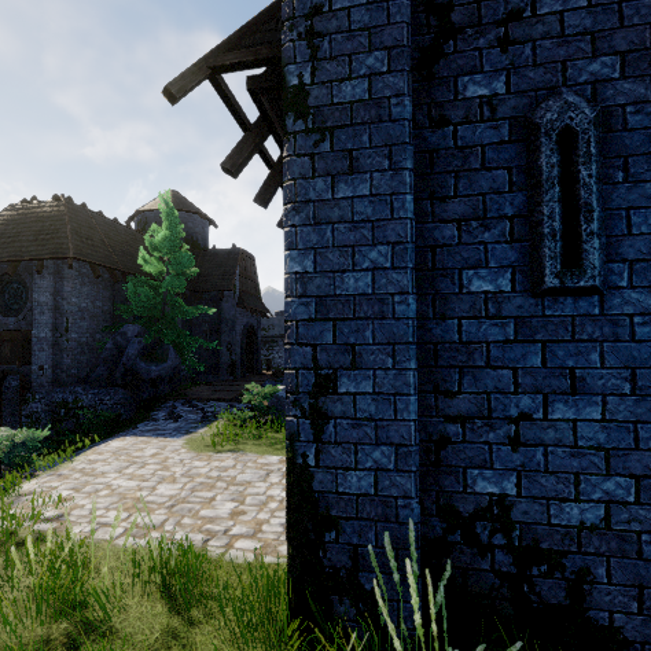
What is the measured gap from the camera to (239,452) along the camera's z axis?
9.32 metres

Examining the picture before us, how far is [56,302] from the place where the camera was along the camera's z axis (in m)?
17.2

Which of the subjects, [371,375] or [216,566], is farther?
[216,566]

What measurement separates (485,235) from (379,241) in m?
0.81

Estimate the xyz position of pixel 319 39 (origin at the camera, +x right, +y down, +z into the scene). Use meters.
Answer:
(-0.06, -2.25, 3.49)

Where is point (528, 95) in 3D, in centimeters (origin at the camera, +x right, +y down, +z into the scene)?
(149, -172, 347)

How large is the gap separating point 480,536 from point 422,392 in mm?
1130

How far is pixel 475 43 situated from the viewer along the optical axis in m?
3.54

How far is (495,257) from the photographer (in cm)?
346

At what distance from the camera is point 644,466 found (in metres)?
3.27

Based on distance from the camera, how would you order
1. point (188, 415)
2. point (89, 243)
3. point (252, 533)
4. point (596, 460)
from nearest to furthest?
point (596, 460)
point (252, 533)
point (188, 415)
point (89, 243)

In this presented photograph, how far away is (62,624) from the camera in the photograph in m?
3.44

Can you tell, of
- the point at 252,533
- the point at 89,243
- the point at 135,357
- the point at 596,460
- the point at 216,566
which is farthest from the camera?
the point at 89,243

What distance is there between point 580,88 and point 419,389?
2.49m

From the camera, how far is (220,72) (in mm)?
3878

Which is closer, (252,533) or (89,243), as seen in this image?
(252,533)

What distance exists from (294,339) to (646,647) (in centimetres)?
321

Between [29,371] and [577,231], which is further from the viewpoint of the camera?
[29,371]

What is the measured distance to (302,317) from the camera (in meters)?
3.42

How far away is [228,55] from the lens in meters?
3.83

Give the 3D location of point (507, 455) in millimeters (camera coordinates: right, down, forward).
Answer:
(1324, 959, 3388)

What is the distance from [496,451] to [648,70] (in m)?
2.92

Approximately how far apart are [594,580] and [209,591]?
10.2 feet
